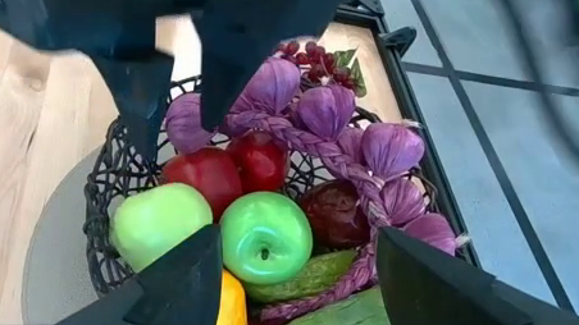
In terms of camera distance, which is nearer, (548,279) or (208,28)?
(208,28)

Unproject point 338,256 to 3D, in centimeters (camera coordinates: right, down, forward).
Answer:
(4.7, 9.2, 40.5)

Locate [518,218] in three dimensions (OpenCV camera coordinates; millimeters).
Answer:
(983, 242, 1861)

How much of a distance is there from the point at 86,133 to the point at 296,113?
23.0 cm

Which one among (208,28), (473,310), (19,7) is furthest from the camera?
(208,28)

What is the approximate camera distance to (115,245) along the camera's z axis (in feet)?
1.000

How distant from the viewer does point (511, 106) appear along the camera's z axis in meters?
2.339

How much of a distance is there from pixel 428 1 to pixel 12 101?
2778 mm

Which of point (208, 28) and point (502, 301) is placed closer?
point (502, 301)

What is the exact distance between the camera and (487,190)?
1897 mm

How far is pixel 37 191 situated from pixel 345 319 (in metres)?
0.305

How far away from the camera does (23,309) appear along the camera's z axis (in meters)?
0.318

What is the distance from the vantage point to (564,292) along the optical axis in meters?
1.704

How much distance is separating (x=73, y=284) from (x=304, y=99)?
0.854ft

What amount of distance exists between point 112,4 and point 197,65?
39.5 centimetres

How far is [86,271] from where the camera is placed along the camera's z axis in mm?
352

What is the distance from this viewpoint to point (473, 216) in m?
1.775

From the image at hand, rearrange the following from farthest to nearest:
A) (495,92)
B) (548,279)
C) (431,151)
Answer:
1. (495,92)
2. (548,279)
3. (431,151)

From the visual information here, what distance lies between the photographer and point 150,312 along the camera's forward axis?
0.207 feet

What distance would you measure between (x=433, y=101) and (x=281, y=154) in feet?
6.205

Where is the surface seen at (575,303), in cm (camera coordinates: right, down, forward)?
(111.8, 55.6, 168.9)

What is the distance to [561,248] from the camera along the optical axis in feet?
6.030
